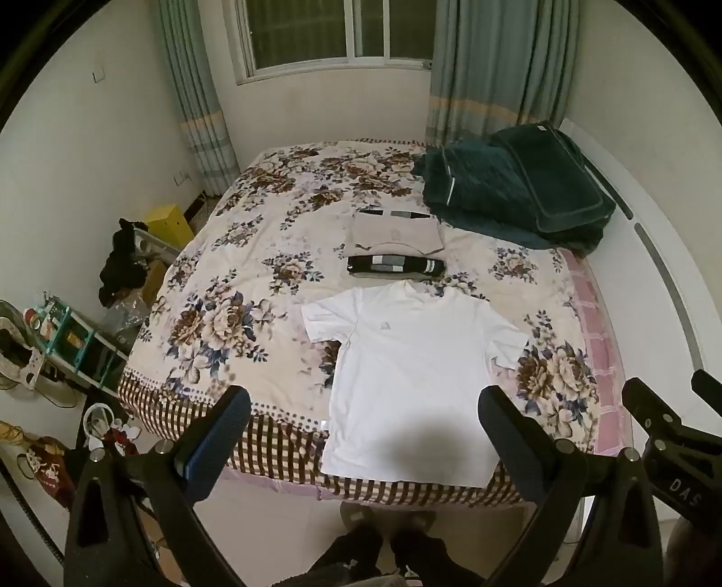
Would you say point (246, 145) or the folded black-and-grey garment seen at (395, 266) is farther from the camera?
Point (246, 145) is farther.
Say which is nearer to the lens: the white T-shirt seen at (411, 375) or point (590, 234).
It looks like the white T-shirt seen at (411, 375) is nearer.
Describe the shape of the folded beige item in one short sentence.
It is roughly rectangular.
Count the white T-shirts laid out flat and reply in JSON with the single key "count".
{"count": 1}
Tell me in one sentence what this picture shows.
A white T-shirt lies spread out on a flower-patterned bed in a bedroom, with folded clothes and a dark green blanket behind it and a pair of black grippers in the foreground.
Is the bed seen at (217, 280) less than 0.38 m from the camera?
No.
